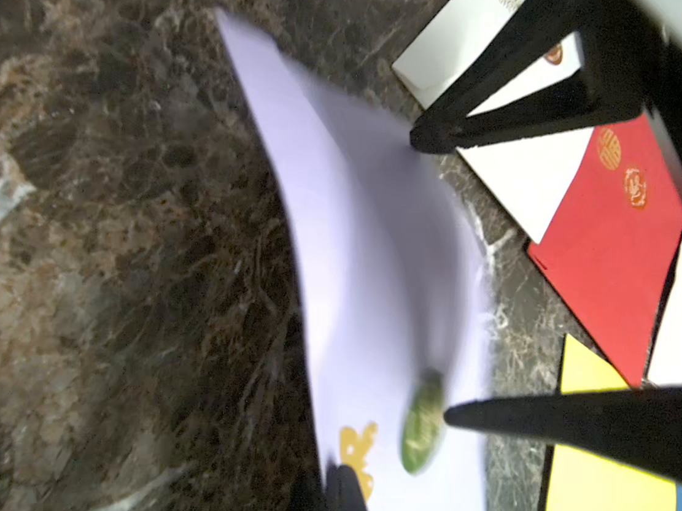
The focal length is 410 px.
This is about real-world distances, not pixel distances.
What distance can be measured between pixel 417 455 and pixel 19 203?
0.144 metres

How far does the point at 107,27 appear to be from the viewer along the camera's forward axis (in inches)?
4.86

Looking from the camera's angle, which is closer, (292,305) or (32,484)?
(32,484)

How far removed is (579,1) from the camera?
0.346ft

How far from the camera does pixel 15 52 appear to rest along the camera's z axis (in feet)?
0.360

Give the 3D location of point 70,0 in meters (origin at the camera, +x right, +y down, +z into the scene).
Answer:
(-0.081, -0.072, 0.119)

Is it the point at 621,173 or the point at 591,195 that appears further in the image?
the point at 621,173

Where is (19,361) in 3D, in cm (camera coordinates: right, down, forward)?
(-8.2, 2.5, 10.1)

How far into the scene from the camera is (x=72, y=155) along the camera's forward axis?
114 millimetres

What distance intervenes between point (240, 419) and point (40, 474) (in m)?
0.052

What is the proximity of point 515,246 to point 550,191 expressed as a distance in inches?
1.68

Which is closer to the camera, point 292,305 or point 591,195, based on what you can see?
point 292,305

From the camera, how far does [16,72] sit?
109mm

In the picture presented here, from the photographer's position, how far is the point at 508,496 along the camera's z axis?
0.181 m

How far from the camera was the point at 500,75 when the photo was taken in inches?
4.86

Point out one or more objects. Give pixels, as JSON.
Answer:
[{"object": "lilac envelope", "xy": [375, 251]}, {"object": "yellow butterfly sticker", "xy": [358, 454]}]

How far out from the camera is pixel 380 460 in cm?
13.8
